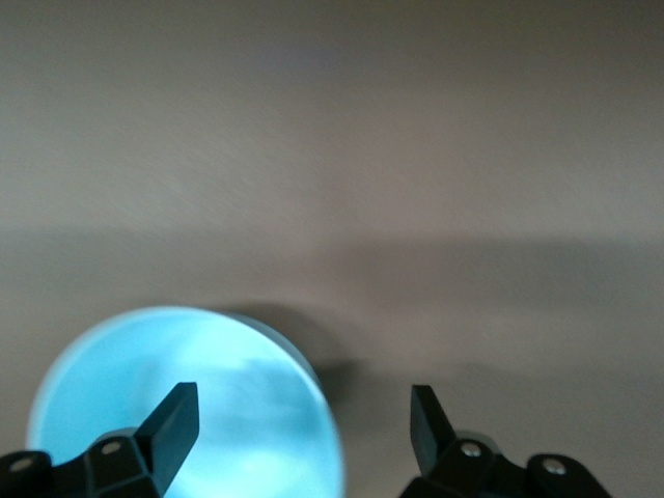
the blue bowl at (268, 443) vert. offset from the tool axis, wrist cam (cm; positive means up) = -3.1
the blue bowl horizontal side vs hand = left
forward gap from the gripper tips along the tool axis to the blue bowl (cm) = 1.6
